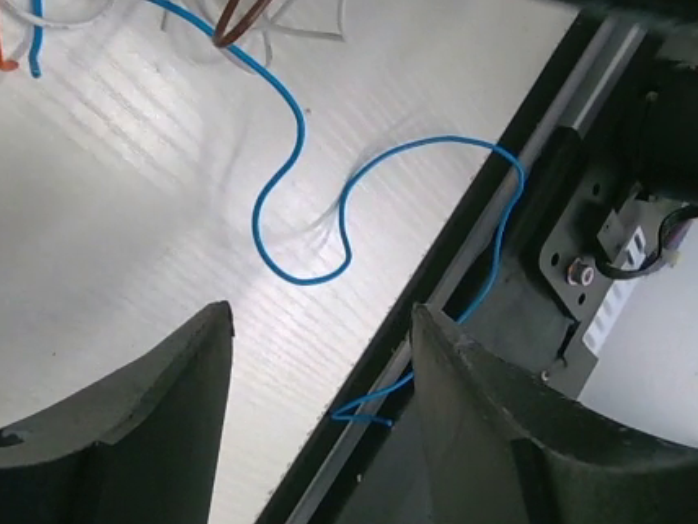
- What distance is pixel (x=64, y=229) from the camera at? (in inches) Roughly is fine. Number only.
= 6
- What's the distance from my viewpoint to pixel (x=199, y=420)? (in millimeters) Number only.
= 112
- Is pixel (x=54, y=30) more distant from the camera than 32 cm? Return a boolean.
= false
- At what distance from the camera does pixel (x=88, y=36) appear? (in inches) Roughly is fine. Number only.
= 6
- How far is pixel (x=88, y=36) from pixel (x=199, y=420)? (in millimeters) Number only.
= 95
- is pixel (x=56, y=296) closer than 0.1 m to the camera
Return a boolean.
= false
